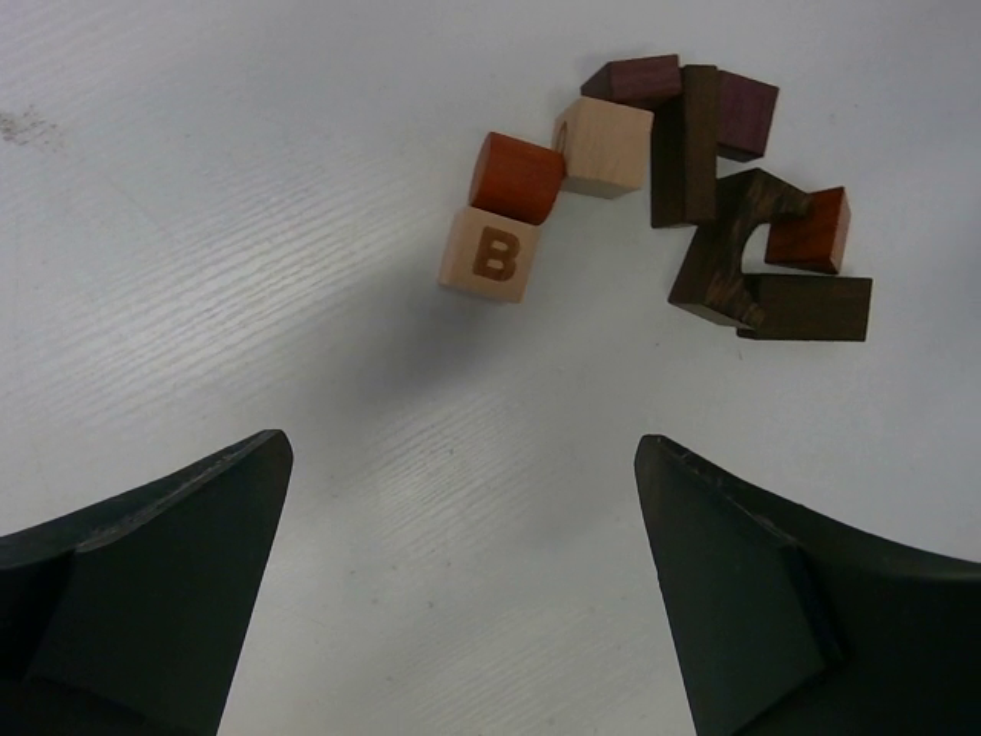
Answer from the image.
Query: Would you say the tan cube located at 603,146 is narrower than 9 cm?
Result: yes
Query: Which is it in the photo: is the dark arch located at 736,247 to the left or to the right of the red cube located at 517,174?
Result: right
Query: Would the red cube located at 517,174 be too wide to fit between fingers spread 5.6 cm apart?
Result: no
